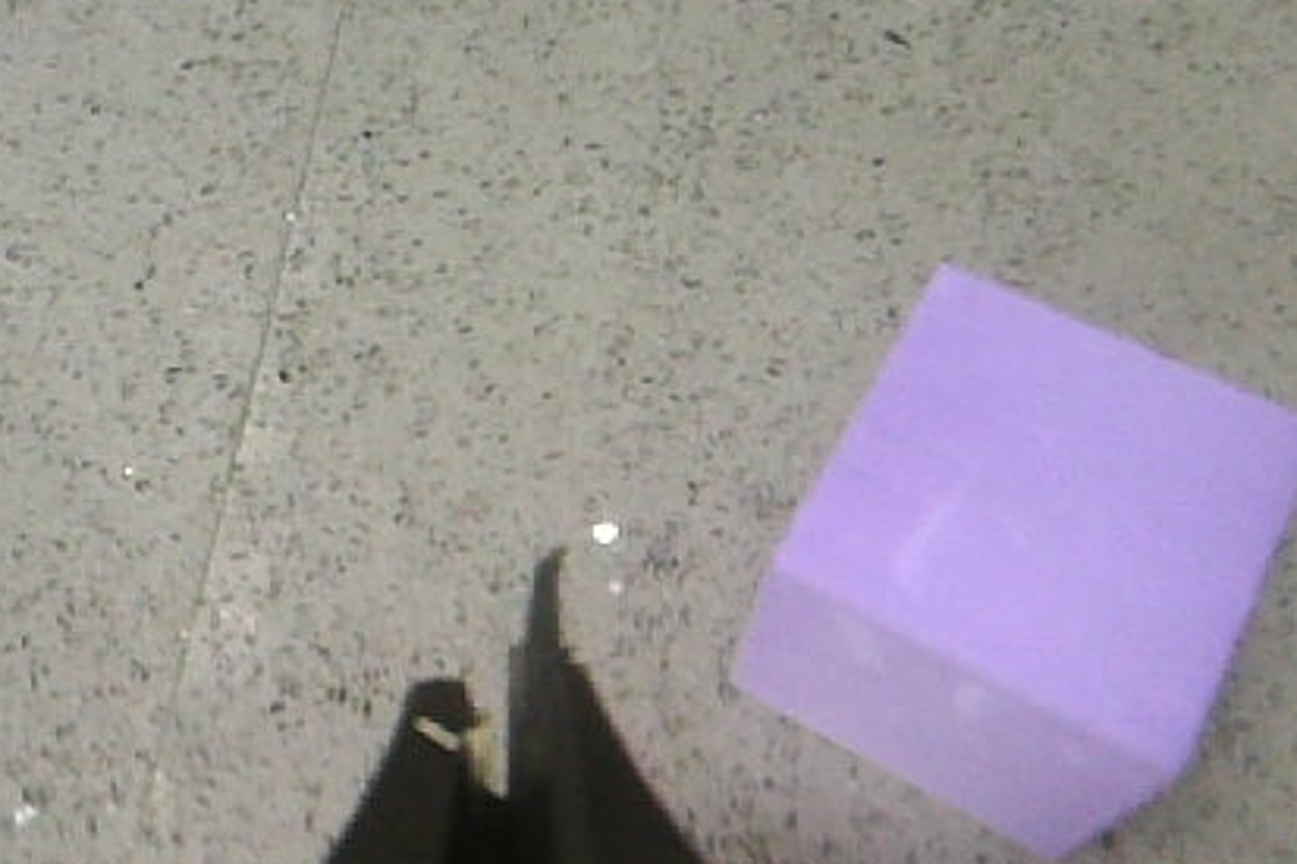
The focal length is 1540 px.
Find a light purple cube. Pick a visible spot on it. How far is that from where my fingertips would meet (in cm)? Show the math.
Where the fingertips would meet: at (513, 793), depth: about 11.7 cm
Light purple cube: at (1025, 551), depth: about 21.9 cm
Forward = object depth - fingertip depth = 21.9 - 11.7 = 10.2 cm
Right of the fingertips: about 7.5 cm
Down from the fingertips: about -0.6 cm
Total distance = sqrt(forward^2 + right^2 + down^2) = sqrt(10.2^2 + 7.5^2 + (-0.6)^2) = 12.7 cm
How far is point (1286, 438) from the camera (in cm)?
22.6
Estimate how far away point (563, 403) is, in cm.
30.1
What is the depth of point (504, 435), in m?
0.30
